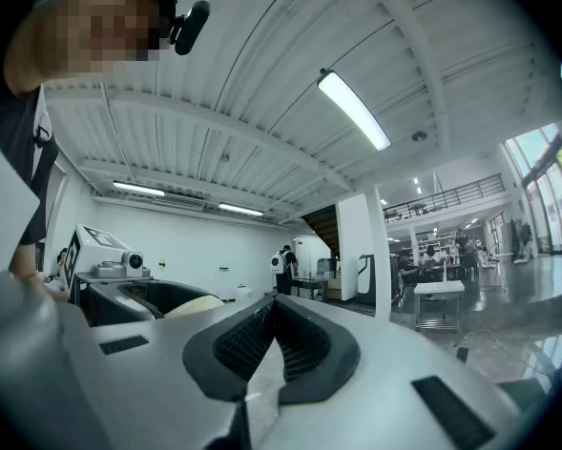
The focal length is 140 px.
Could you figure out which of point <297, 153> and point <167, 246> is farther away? point <167, 246>
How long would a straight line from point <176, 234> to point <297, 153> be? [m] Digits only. 3.62
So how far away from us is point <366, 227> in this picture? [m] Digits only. 3.34
